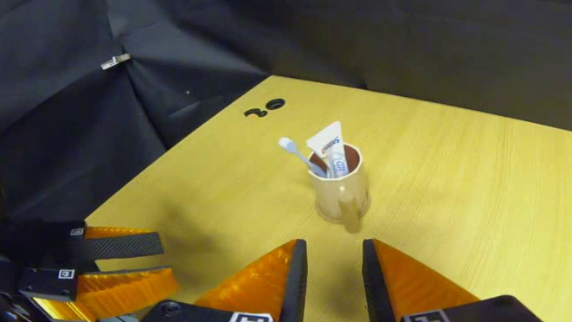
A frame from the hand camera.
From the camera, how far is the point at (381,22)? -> 17.1 inches
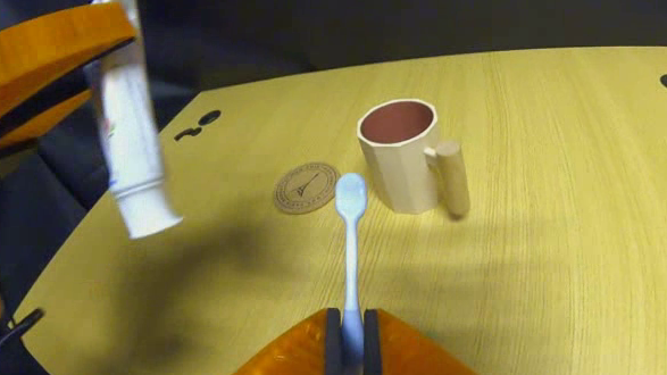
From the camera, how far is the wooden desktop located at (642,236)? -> 9.1 inches
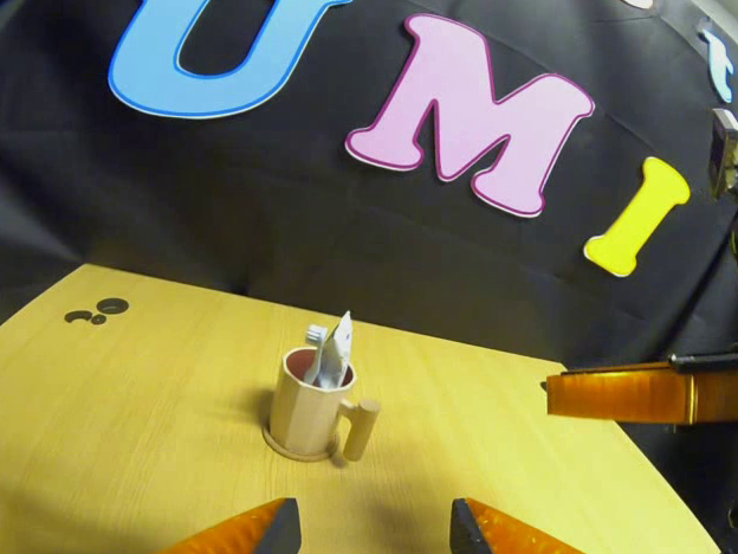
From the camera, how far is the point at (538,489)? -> 15.3 inches
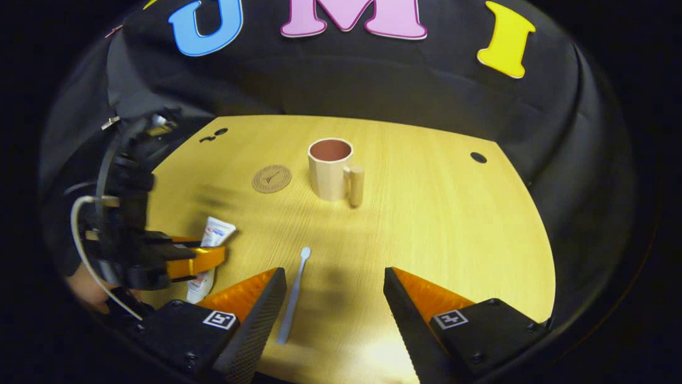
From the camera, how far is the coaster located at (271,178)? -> 16.1 inches
